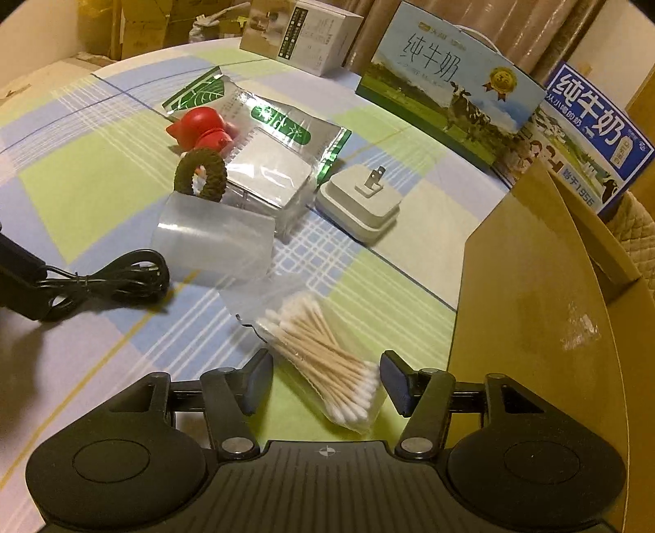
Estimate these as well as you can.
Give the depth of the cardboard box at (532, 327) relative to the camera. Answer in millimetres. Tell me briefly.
The camera is 131 mm from the cardboard box at (532, 327).

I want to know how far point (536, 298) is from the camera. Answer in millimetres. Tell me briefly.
About 139 mm from the camera.

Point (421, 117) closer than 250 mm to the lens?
no

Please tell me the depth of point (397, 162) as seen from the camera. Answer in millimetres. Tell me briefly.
Somewhere near 357 mm.

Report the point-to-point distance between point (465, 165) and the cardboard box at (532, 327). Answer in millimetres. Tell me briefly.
Looks like 403 mm.

